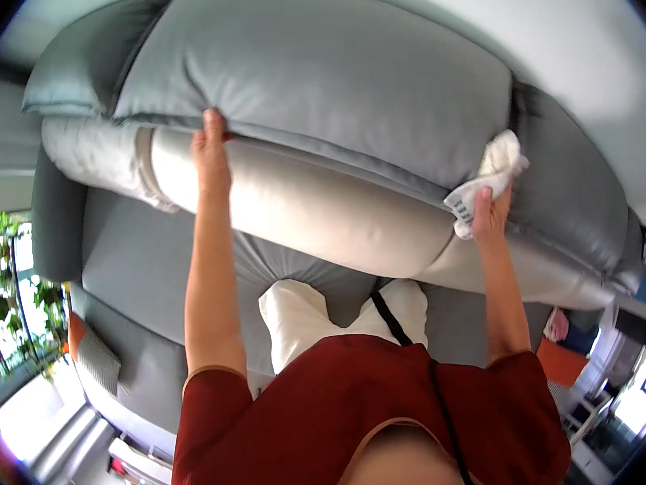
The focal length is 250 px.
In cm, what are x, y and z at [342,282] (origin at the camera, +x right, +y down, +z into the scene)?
(6.0, 12.1, 75.6)

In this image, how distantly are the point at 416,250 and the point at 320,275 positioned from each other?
1.200ft

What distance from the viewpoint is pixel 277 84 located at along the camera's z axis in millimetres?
223

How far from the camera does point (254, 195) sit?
0.427 m

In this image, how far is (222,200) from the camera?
12.36 inches

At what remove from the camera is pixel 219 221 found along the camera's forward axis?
0.310m

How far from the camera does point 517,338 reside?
27.4cm

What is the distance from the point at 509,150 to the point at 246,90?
31.0 centimetres

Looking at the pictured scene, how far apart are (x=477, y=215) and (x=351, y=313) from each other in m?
0.588

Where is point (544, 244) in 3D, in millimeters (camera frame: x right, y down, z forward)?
(421, 9, 332)

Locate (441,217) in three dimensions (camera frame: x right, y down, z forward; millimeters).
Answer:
(215, -44, 412)

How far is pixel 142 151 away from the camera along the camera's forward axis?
0.383 metres

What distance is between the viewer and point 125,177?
16.76 inches

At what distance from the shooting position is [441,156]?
0.815 ft

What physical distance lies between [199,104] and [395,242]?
15.66 inches

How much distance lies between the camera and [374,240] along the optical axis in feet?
1.487

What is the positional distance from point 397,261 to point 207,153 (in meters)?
0.406
